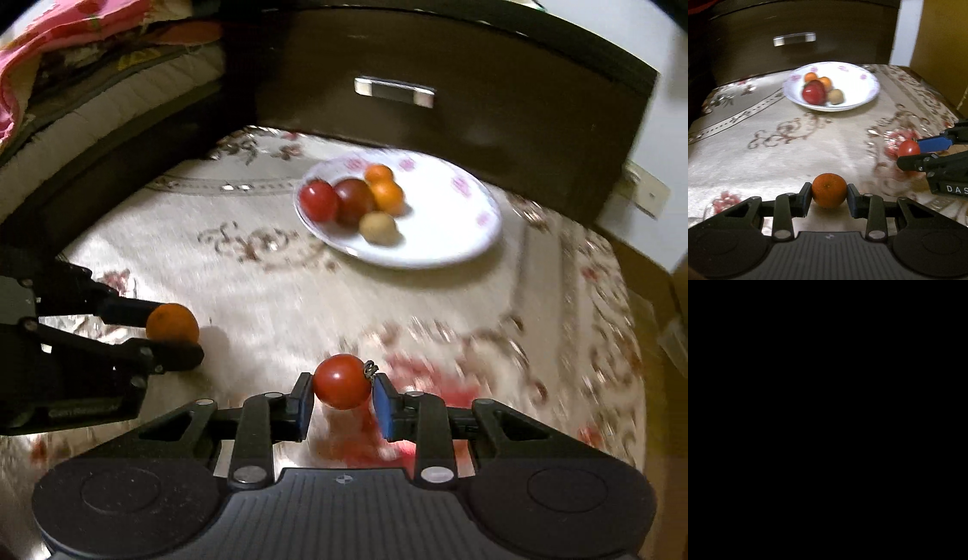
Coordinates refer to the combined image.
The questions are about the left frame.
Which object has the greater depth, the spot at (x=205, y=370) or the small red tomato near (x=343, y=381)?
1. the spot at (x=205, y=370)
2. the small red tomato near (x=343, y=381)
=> 1
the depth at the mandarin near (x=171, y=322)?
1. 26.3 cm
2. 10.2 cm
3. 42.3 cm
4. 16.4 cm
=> 4
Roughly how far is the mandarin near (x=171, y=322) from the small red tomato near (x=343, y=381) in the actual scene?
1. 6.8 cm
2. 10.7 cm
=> 2
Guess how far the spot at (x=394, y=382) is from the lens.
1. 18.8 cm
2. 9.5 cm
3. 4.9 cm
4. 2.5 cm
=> 1
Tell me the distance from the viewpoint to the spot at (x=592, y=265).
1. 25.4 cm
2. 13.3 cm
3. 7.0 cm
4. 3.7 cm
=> 1
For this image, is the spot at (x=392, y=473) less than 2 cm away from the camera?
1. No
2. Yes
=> 1
